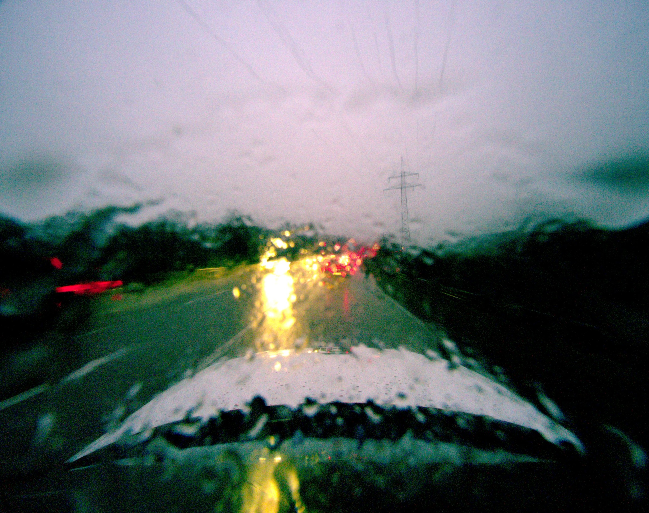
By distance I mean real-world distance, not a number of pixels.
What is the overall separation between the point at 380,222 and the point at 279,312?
15.0 metres

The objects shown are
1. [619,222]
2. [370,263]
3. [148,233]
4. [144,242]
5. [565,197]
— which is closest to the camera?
[619,222]

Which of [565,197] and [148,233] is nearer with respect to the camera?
[565,197]

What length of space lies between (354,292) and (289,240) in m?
46.8

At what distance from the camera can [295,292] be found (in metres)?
10.0

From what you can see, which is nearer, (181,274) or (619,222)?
(619,222)

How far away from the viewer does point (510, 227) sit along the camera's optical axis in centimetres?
1074

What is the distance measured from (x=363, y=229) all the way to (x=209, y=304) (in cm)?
1458

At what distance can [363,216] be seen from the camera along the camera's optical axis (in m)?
20.1

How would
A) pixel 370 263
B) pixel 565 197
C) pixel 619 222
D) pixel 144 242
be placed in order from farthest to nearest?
pixel 144 242
pixel 370 263
pixel 565 197
pixel 619 222

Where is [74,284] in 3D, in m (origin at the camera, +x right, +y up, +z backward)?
(-6.34, -0.71, -6.06)

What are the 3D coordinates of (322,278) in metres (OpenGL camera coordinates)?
(-0.39, -1.30, -13.64)

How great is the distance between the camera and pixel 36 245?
85.4 feet

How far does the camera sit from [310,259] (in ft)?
166

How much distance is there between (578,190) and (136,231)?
37.7 m

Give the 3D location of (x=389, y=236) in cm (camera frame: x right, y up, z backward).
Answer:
(497, 150, -1991)

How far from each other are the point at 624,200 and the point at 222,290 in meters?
14.9

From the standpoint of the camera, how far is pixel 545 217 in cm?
922

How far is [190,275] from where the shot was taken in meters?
17.7

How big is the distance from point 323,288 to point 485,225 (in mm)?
8084

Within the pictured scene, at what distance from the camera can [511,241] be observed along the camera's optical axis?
10.6 metres

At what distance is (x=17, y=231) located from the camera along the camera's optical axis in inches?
989

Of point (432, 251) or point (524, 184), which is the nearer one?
point (524, 184)
